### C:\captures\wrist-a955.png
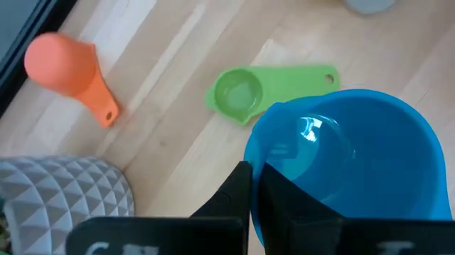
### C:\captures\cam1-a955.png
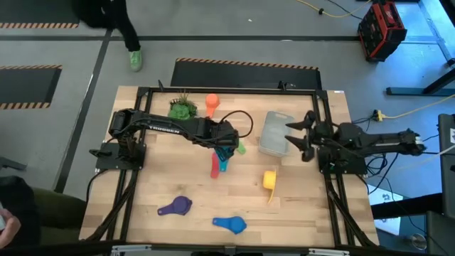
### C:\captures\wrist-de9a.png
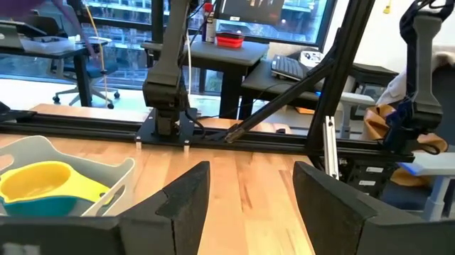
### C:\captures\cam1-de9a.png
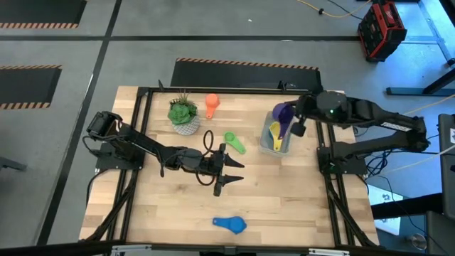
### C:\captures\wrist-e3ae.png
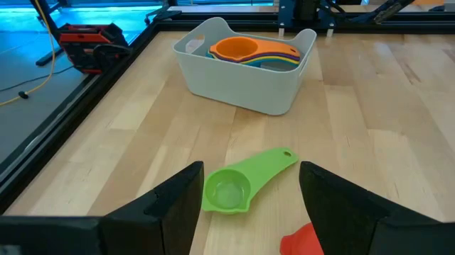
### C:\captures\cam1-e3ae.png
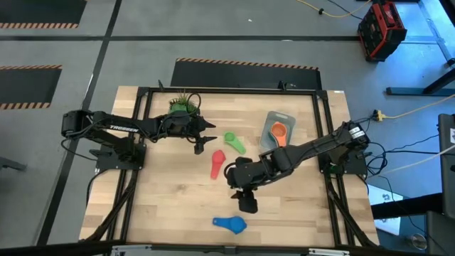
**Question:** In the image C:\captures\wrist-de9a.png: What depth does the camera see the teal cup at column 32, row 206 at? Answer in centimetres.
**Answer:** Approximately 28.3 centimetres.

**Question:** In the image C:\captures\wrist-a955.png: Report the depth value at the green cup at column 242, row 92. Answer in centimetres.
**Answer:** The green cup at column 242, row 92 sits about 24.0 centimetres away.

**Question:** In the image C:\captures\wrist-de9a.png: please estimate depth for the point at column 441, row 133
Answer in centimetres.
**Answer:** Around 92.2 centimetres.

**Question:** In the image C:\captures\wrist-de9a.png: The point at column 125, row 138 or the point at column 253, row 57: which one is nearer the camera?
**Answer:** The point at column 125, row 138 is in front.

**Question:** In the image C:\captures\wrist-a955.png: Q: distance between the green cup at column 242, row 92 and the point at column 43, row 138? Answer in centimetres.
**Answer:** They're about 26.1 centimetres apart.

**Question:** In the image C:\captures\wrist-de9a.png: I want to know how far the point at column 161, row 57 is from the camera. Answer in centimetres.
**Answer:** Approximately 46.9 centimetres.

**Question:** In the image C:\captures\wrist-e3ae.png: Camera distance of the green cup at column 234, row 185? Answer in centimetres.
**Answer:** 25.8 centimetres.

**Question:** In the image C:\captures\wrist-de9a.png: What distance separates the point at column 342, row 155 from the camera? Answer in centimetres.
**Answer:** Roughly 57.9 centimetres from the viewpoint.

